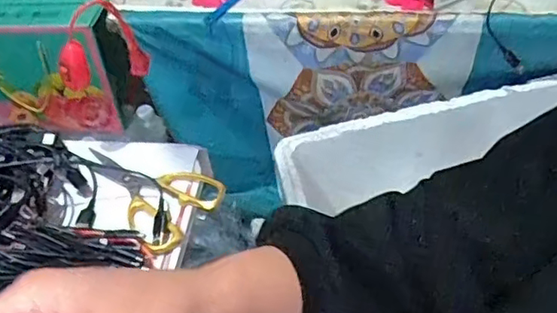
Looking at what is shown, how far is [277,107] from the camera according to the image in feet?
3.10

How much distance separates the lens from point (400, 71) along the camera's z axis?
873mm

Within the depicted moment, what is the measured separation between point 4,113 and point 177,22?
0.47 metres

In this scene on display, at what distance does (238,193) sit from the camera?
3.408ft

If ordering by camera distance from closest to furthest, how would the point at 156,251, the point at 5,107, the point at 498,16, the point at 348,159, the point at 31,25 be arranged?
the point at 156,251, the point at 498,16, the point at 348,159, the point at 31,25, the point at 5,107

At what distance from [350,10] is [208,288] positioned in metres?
0.59

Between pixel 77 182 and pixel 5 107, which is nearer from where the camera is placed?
pixel 77 182

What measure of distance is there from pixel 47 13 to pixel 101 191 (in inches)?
19.78

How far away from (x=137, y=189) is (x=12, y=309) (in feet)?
1.19

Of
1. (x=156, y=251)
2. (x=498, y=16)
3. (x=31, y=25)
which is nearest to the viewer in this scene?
(x=156, y=251)

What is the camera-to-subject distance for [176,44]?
84.1 centimetres

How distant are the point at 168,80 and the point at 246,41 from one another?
0.518 feet

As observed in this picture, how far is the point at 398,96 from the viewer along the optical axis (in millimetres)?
921

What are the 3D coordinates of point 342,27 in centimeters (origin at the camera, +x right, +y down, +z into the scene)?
(8.6, -17.5, 79.8)

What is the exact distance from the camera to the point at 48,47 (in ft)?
3.24

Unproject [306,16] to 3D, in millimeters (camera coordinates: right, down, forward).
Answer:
(38, -190, 797)

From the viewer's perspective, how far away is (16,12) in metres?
0.99

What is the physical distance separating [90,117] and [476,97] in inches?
26.48

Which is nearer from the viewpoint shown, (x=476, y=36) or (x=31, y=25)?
(x=476, y=36)

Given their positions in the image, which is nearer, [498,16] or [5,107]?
[498,16]

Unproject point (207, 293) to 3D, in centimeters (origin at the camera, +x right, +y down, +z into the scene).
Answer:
(-3.6, 6.9, 29.1)

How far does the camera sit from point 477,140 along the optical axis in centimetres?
89.4

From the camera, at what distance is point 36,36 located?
0.97 m
